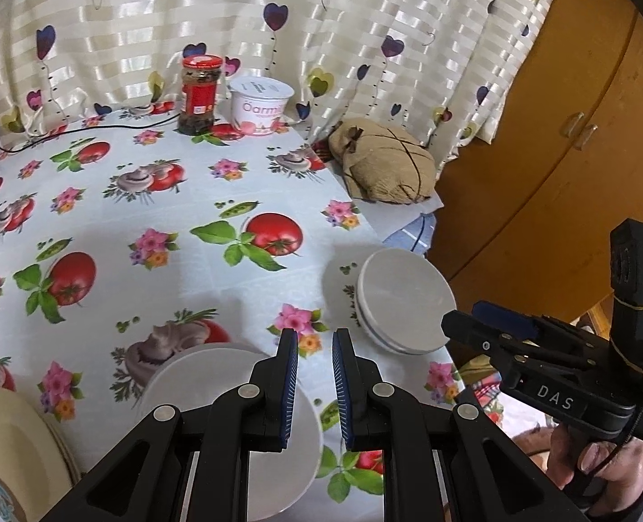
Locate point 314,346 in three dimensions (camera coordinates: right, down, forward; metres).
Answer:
(-0.006, 0.082, 0.255)

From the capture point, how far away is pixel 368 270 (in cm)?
25.4

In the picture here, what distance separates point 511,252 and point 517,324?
779 millimetres

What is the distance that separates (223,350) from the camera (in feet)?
0.52

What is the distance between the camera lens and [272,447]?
0.07 meters

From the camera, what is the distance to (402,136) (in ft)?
2.27

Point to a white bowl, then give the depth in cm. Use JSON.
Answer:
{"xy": [281, 482], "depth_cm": 12.4}

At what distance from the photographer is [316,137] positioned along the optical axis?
0.69m

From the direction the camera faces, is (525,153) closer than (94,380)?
No

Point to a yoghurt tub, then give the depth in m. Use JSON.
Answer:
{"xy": [261, 105], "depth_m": 0.394}

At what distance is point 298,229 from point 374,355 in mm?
173

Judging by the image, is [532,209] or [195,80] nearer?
[195,80]

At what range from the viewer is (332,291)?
29.9 cm

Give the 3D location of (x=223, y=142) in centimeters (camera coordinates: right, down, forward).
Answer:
(-16.0, -19.8, 41.1)

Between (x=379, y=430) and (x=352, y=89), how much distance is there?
26.81 inches

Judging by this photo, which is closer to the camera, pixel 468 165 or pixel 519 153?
pixel 519 153

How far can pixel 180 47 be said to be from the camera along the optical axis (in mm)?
334

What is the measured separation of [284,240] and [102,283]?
0.21m

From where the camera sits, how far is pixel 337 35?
461 mm

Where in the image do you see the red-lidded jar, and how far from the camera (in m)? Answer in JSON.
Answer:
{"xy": [200, 96], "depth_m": 0.346}
